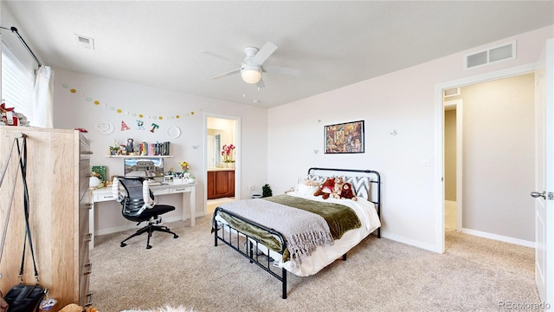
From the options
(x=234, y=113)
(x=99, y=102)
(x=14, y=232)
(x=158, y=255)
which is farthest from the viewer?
(x=234, y=113)

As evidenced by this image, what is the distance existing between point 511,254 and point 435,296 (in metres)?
1.72

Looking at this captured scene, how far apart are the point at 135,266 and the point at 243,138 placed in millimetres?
3319

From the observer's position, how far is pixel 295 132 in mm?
4922

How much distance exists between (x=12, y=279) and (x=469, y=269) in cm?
371

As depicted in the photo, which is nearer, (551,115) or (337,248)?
(551,115)

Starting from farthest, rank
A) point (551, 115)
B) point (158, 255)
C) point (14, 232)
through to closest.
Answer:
point (158, 255)
point (551, 115)
point (14, 232)

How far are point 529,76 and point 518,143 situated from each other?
95 cm

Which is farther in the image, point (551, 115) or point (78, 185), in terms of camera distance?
point (551, 115)

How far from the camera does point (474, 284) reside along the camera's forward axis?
212 centimetres

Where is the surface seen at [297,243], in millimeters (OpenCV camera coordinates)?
(192, 830, 2010)

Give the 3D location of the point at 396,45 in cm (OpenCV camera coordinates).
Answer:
(139, -129, 248)

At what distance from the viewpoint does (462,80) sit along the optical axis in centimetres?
266

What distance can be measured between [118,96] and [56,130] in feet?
10.5

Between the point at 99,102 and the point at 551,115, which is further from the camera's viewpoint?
the point at 99,102

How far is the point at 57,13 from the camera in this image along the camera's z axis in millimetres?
1912

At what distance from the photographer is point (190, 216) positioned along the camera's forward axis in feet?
12.9

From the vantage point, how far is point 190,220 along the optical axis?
3943mm

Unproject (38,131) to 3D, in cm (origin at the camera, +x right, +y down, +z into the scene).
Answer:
(-114, -12, 102)

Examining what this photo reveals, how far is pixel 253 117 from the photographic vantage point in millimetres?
5367

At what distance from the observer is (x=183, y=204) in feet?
14.0

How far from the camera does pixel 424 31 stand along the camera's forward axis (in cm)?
221

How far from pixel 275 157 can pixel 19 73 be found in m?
4.25
